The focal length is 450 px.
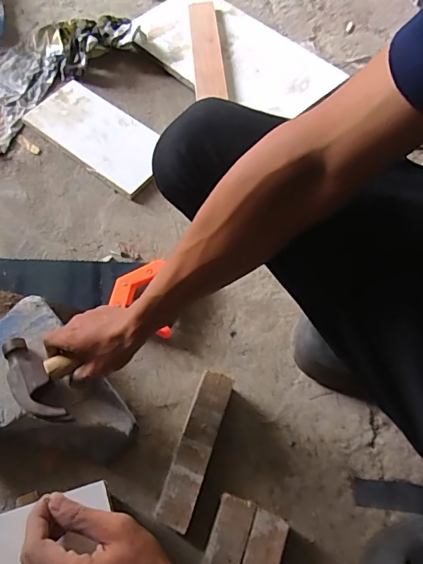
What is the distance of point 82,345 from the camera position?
48.6 cm

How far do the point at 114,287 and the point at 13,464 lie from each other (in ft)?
0.911

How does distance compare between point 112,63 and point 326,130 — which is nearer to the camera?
point 326,130

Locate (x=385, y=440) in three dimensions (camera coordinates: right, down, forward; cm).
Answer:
(23.0, 21.4, 63.8)

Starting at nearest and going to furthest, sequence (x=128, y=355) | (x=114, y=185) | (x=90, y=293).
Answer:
(x=128, y=355)
(x=90, y=293)
(x=114, y=185)

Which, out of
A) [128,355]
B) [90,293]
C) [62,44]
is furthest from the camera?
[62,44]

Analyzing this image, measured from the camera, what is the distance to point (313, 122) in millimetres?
325

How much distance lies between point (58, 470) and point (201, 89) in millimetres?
677

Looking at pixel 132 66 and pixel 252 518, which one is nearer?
pixel 252 518

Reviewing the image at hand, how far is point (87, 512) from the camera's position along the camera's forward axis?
331 mm

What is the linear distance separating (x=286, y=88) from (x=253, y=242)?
0.584 metres

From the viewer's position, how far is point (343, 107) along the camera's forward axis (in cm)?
31.1

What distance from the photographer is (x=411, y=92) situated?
277mm

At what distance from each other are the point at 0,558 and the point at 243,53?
36.03 inches

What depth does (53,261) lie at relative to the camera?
66.2 cm

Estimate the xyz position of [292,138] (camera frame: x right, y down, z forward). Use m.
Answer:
(0.056, -0.104, 0.333)

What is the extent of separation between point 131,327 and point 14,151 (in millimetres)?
505

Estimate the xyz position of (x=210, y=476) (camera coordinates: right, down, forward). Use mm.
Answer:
(-5, 251, 579)

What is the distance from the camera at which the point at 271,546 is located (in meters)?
0.529

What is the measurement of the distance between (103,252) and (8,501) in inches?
14.94

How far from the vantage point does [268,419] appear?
0.627 metres

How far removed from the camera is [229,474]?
0.586 metres

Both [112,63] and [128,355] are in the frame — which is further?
[112,63]
